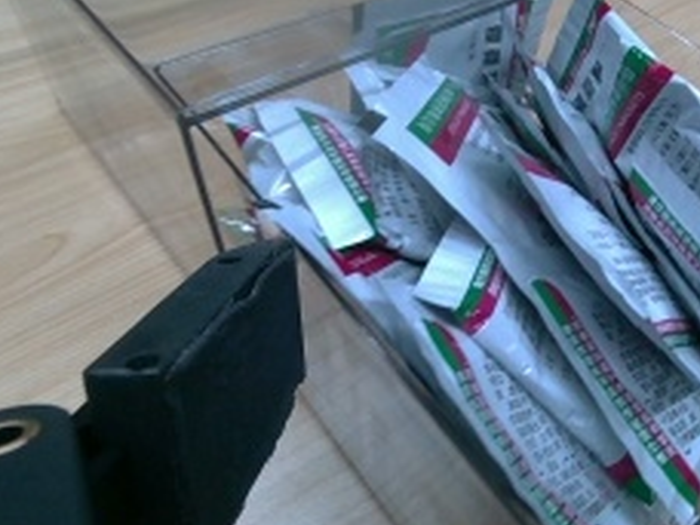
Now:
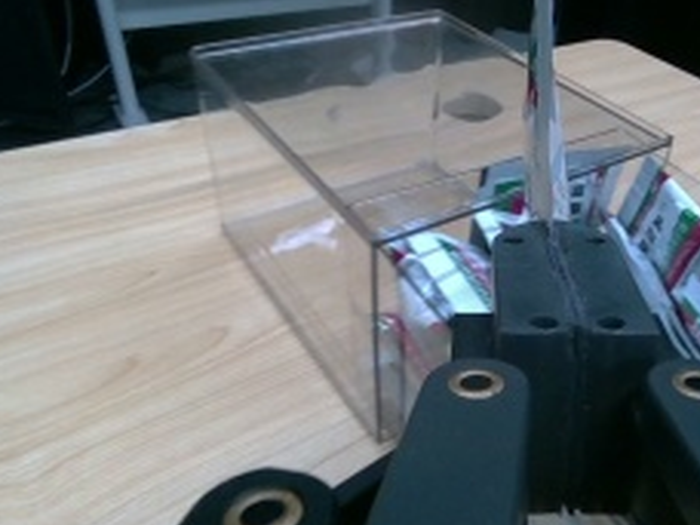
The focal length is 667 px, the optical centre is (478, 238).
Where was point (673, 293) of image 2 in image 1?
[618, 162]
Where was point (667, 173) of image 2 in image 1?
[609, 4]
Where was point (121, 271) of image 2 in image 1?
out of view
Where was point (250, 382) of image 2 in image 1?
[95, 301]
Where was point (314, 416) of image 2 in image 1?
hidden
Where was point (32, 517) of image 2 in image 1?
out of view
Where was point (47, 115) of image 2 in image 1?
out of view
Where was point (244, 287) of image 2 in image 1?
[88, 179]
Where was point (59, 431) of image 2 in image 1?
out of view
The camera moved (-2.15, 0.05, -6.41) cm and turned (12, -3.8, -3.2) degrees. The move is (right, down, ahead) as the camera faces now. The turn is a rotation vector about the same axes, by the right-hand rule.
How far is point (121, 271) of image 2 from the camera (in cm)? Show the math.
Match in image 1: out of view, so can't triangulate
Depth by eye ≈ 35.7 cm
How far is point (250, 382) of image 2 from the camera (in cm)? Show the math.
Match in image 1: (95, 301)
Lens distortion: small
With the camera's turn undone = (95, 301) rotated by (-12, 3.8, 3.2) degrees = (132, 421)
Shift in x = 132 - 250 = -118 px
Pixels from centre = 132 - 478 = -346 px
Depth = (focal length · move right - pixels from centre · move ahead) / shift = (667 · (-2.15) - (-346) · (-6.41)) / (-118) = (-1434.05 - 2217.86) / (-118) = -3651.91 / (-118) = 30.9 cm
